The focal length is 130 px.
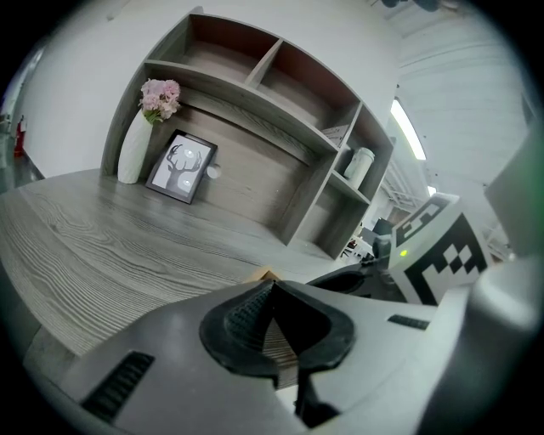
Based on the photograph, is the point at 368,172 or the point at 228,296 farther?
the point at 368,172

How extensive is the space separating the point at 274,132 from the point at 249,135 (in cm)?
8.3

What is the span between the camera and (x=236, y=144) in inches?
14.76

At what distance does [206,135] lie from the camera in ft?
1.12

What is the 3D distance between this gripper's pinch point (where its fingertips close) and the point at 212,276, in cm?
11.3

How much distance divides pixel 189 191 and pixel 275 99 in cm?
41.1

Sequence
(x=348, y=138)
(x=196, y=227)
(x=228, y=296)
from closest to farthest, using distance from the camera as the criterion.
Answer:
(x=228, y=296) → (x=196, y=227) → (x=348, y=138)

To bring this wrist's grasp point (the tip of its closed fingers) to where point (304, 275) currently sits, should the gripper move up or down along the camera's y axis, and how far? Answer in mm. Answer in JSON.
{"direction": "down", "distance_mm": 87}

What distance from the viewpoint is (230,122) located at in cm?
34.3

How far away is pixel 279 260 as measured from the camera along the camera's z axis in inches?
11.83

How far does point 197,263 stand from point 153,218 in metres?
0.14

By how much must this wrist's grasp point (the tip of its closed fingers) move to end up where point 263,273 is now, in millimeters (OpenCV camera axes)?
(-17, 19, 43)

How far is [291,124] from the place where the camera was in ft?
1.01

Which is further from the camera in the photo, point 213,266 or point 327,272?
point 327,272

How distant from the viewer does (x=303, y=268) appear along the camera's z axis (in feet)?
1.03

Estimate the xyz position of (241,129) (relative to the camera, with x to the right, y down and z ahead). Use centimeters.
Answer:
(-9.2, -28.1, 35.9)

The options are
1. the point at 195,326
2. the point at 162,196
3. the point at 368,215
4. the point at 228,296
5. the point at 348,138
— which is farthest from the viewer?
the point at 368,215

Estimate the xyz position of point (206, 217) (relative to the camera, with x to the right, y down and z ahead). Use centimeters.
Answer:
(-17.1, 0.0, 32.5)

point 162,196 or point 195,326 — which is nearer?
point 195,326

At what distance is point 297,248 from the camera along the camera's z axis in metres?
0.43

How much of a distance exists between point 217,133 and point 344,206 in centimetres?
58.3

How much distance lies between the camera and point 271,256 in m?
0.30

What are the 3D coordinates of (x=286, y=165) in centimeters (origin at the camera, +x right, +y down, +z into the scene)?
(5.5, -18.4, 43.4)

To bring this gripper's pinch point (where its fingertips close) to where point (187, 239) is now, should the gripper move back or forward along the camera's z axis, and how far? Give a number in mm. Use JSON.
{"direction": "forward", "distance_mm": 99}

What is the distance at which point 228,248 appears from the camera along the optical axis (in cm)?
24.9

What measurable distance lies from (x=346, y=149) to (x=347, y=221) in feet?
1.01

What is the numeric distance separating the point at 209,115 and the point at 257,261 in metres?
0.45
